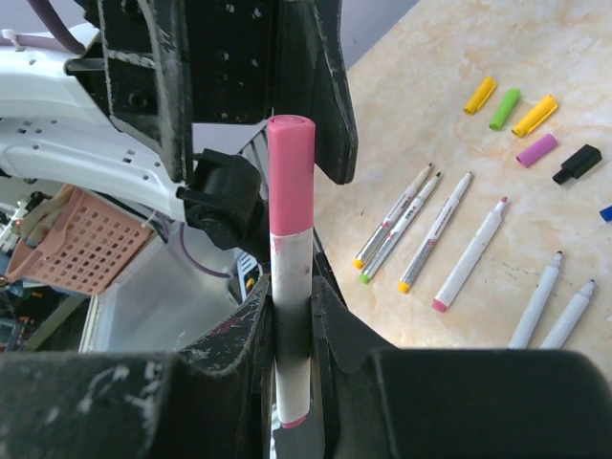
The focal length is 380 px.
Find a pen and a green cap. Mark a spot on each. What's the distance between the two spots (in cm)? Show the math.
Pen: at (436, 229), depth ≈ 33.8 cm
Green cap: at (513, 95), depth ≈ 35.4 cm
Offset in the image plane ≈ 15.2 cm
Depth offset = 35.4 − 33.8 = 1.6 cm
Straight-line distance = √(offset in the image plane² + depth offset²) = √(15.2² + 1.6²) = 15.3 cm
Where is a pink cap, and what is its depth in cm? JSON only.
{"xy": [540, 147], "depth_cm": 31.1}
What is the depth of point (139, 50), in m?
0.133
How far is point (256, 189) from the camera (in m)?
0.419
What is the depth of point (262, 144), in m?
0.686
